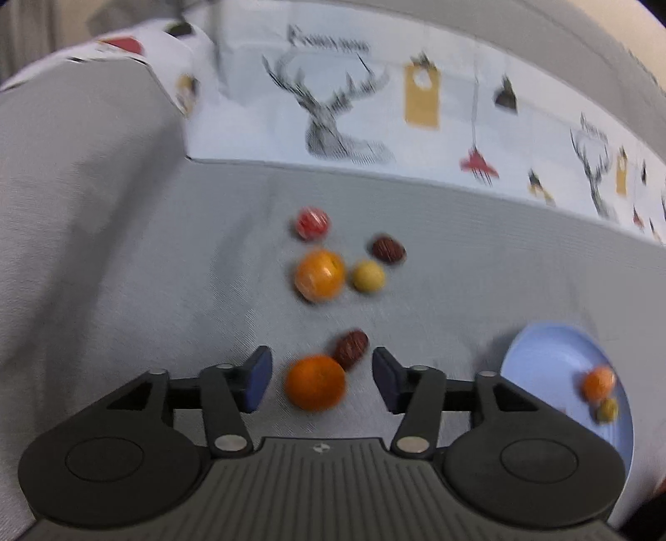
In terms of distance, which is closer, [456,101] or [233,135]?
[233,135]

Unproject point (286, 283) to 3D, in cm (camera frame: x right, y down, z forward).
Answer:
(-3.1, 0.4, 25.0)

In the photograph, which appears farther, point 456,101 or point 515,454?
point 456,101

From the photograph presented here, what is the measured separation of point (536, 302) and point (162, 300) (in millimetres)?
367

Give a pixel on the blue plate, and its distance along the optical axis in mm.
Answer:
[554,354], 232 mm

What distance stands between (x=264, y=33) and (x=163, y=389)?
475 mm

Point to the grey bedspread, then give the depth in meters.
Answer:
(104, 250), 0.180 meters

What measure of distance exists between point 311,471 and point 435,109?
1.681 ft

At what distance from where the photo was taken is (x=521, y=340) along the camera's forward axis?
21.7 cm

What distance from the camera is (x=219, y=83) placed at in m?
0.38

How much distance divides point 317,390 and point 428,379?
0.10 meters

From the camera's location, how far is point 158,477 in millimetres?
45

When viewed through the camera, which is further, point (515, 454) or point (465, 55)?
point (465, 55)

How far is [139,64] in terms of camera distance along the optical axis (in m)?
0.21

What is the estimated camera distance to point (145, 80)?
0.21 m

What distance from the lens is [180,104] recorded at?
0.915ft

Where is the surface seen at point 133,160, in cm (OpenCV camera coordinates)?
(-15.0, -9.3, 19.7)

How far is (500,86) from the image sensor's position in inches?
15.85

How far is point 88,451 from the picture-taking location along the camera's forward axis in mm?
45
